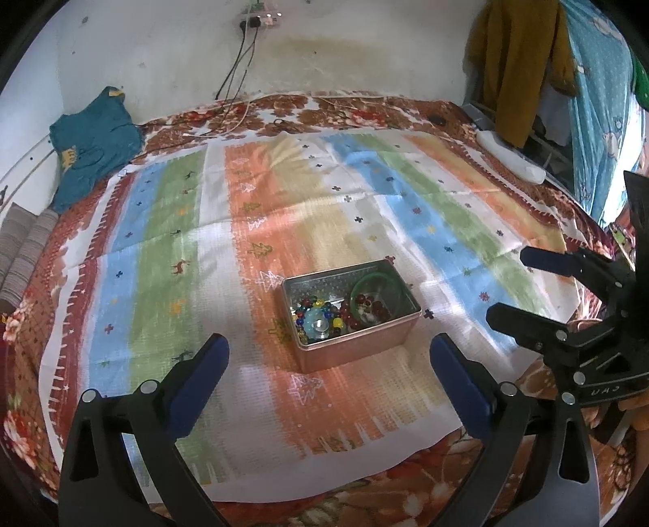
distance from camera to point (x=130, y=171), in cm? 56.3
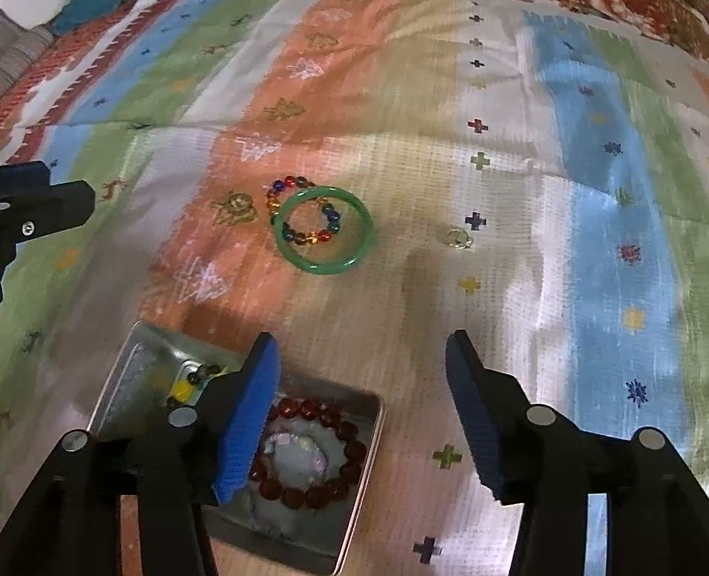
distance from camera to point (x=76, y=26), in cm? 52.4
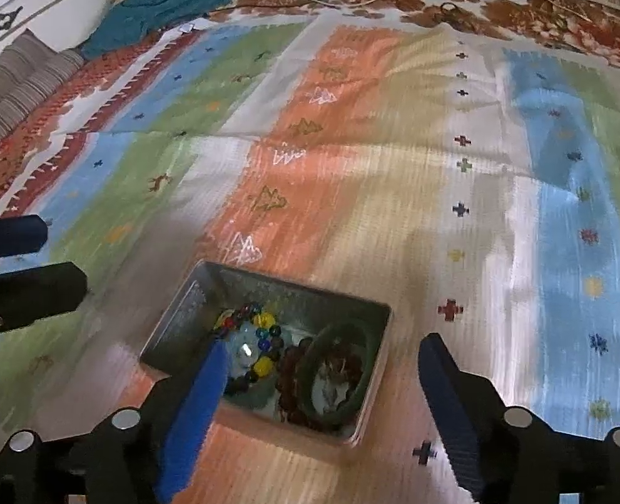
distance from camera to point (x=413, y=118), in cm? 44.5
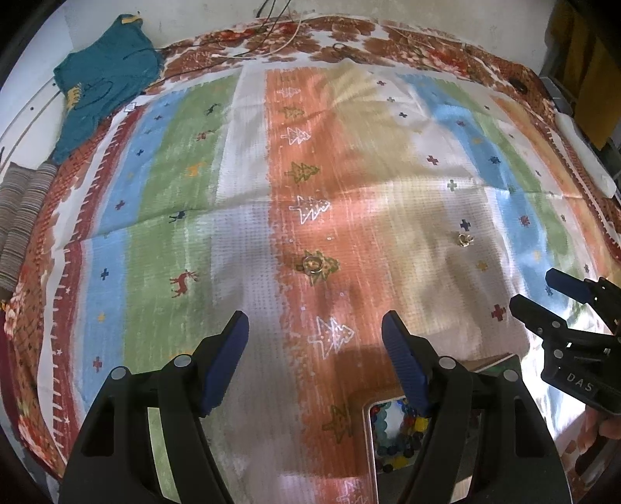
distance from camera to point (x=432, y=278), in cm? 23.2
